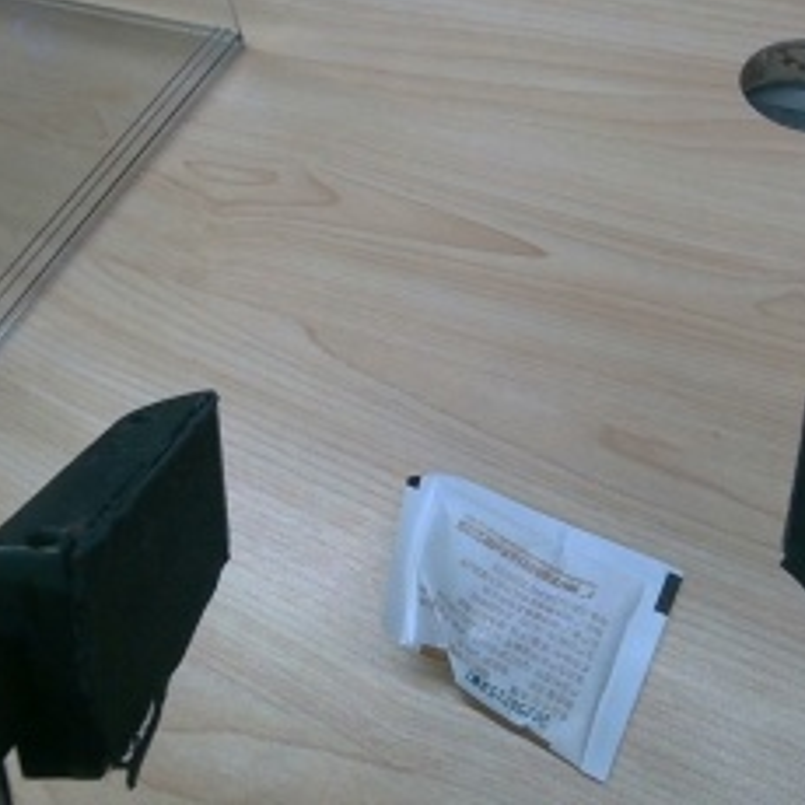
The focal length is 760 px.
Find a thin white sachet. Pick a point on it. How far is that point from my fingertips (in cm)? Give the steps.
Where the fingertips would meet: at (502, 443), depth ~ 11.2 cm
Thin white sachet: at (519, 593), depth ~ 17.4 cm
Forward = object depth - fingertip depth = 17.4 - 11.2 = 6.2 cm
Right of the fingertips ~ 0.9 cm
Down from the fingertips ~ 3.9 cm
Distance = sqrt(forward**2 + right**2 + down**2) = sqrt(6.2**2 + 0.9**2 + 3.9**2) = 7.4 cm
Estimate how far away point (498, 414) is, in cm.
20.5
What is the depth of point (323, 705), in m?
0.171
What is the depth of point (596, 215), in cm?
23.9
